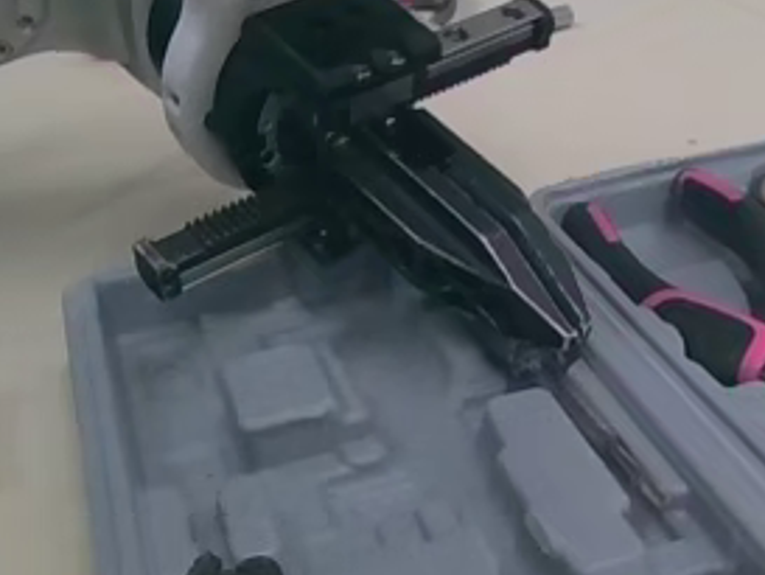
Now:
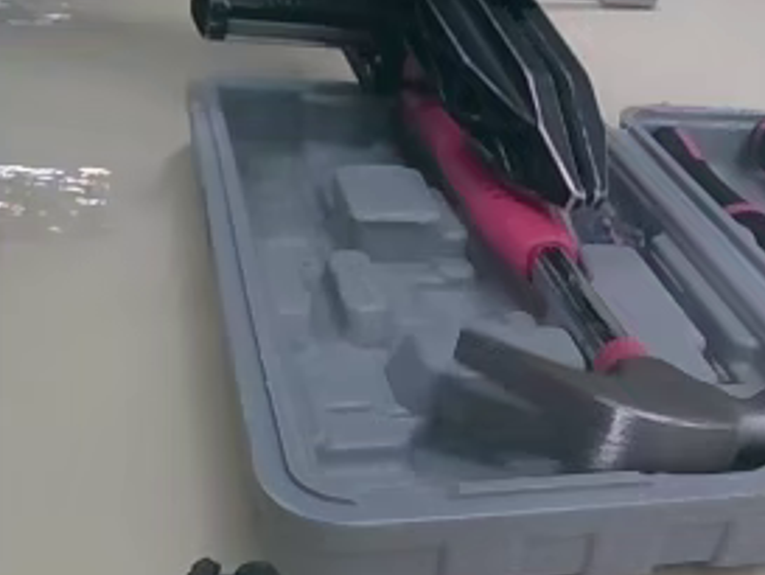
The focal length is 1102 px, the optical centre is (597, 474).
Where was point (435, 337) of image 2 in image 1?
[339, 563]
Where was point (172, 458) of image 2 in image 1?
out of view
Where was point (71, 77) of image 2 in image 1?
out of view
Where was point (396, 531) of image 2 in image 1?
out of view
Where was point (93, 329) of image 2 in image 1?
out of view
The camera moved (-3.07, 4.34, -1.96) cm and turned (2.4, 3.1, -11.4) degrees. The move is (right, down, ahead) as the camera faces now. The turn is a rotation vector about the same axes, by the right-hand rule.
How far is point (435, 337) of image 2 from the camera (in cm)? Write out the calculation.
Match in image 1: (339, 563)
Lens distortion: small
Without the rotation = (339, 563) rotated by (-2.4, -3.1, 11.4) degrees = (257, 551)
Shift in y = 551 − 337 = 214 px
Pixels from centre = 551 − 474 = 77 px
Depth = (focal length × move down − pixels from centre × move ahead) / shift = (1102 × 4.34 − 77 × (-1.96)) / 214 = (4782.68 − (-150.92)) / 214 = 4933.6 / 214 = 23.1 cm
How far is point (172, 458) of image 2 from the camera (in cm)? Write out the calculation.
Match in image 1: out of view, so can't triangulate
Depth ≈ 20.1 cm
